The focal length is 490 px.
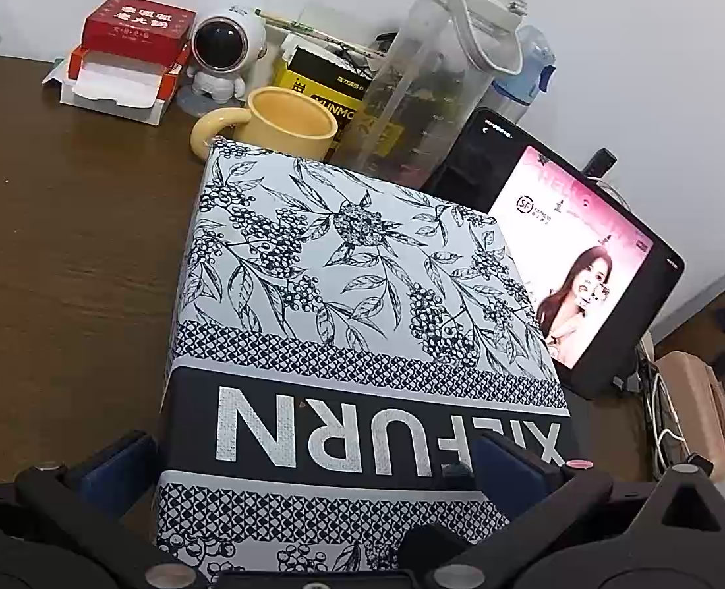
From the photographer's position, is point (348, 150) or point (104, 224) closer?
point (104, 224)

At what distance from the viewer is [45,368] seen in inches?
10.33

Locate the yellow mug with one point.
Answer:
[294,120]

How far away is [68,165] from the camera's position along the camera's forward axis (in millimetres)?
376

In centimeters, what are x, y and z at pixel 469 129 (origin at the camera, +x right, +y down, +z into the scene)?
(9.6, -14.5, 41.2)

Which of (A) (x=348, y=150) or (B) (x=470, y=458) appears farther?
(A) (x=348, y=150)

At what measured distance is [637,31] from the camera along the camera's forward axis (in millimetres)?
545

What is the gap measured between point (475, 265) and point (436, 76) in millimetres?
297

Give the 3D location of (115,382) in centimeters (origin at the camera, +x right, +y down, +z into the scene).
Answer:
(-15.6, 5.6, 28.2)

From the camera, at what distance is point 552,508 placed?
77 mm

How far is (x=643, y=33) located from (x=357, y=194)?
622 mm

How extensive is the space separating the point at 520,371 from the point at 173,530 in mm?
138

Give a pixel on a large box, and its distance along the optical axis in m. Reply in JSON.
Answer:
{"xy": [356, 275], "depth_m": 0.182}

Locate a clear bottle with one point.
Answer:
(435, 78)

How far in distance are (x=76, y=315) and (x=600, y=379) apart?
506 mm

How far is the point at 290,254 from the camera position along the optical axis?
0.573ft

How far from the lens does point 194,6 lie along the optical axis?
0.473m

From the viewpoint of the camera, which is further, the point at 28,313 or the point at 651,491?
the point at 28,313

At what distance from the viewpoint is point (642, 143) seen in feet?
2.297

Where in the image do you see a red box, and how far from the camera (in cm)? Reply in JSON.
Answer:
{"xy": [138, 22], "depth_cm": 41.3}

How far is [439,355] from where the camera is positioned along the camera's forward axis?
17.4 centimetres
